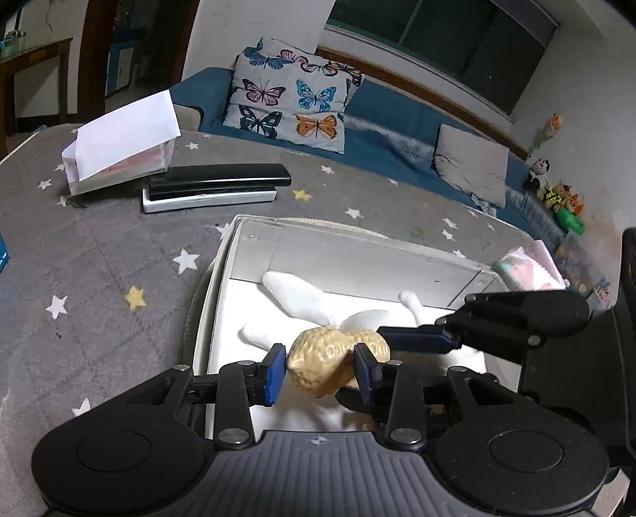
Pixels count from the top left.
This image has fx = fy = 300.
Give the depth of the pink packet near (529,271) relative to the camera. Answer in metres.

0.366 metres

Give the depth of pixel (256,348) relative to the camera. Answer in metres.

0.218 metres

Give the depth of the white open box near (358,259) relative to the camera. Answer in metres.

0.253 metres

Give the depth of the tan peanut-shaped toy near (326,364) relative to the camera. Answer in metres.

0.147 metres

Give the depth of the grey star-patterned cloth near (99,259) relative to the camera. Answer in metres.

0.218 metres

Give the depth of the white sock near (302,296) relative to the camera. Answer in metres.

0.236 metres

